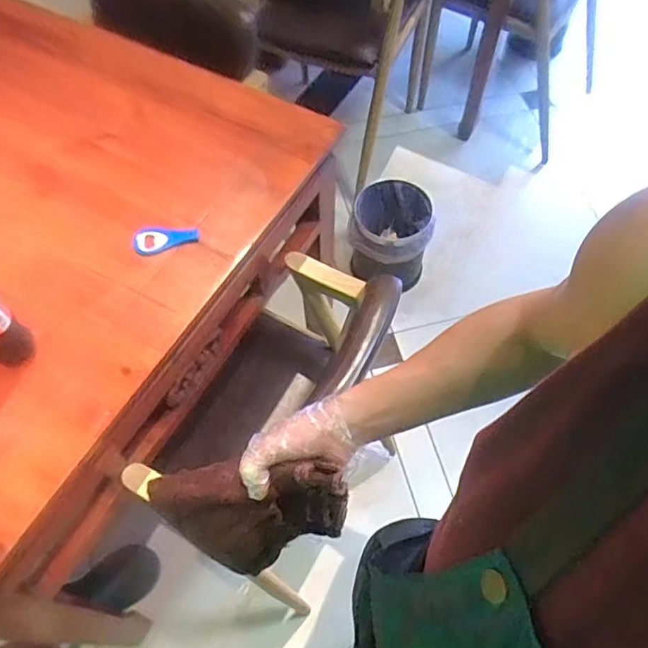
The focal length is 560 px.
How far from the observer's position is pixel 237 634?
1.219 meters

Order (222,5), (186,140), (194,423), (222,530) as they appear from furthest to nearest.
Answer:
(222,5)
(194,423)
(186,140)
(222,530)

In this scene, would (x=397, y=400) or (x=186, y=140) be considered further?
(x=186, y=140)

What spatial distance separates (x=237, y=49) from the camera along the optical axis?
125.5 cm

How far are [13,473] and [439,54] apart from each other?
184.8 cm

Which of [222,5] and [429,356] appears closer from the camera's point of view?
[429,356]

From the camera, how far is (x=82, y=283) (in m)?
0.796

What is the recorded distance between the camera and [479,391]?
47.6cm

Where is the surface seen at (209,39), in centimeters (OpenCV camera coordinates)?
(-24.2, -60.3, 125.4)

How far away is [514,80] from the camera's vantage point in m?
2.050

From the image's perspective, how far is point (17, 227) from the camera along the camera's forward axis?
84.8cm

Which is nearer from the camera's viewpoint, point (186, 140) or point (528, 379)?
point (528, 379)

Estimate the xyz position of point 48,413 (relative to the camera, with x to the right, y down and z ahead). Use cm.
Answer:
(-33.1, 11.0, 68.5)

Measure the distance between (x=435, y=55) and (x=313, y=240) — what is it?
1.218 m

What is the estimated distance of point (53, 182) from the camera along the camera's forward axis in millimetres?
895

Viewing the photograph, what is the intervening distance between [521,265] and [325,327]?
87.3 centimetres

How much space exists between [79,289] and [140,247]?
0.100 metres

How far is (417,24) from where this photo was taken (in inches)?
68.41

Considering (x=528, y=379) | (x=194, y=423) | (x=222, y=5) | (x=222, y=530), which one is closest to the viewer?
(x=528, y=379)

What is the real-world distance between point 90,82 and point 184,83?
0.171 metres

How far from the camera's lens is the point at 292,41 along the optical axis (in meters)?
1.673

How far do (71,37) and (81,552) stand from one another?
2.963ft

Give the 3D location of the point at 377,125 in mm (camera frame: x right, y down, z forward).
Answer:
(182, -657, 1909)
